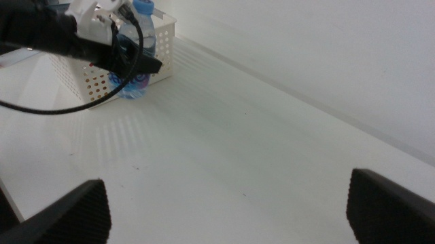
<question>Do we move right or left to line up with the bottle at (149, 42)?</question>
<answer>left</answer>
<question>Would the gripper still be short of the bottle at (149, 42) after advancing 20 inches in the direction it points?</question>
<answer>No.</answer>
